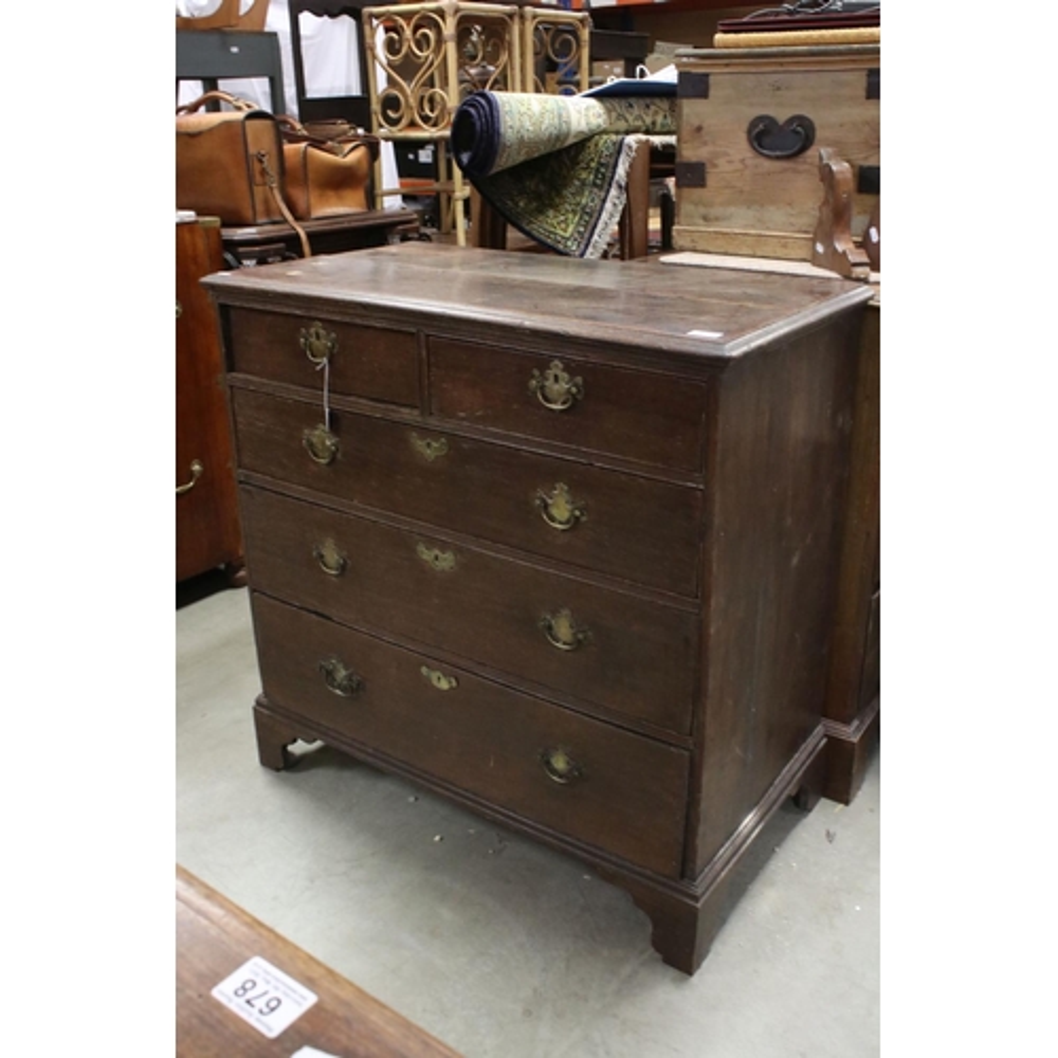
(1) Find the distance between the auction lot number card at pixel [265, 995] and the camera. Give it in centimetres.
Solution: That's 175 cm.
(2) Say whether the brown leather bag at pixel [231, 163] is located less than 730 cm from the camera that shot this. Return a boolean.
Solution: True
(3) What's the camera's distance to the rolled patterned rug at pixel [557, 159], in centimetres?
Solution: That's 309 cm.
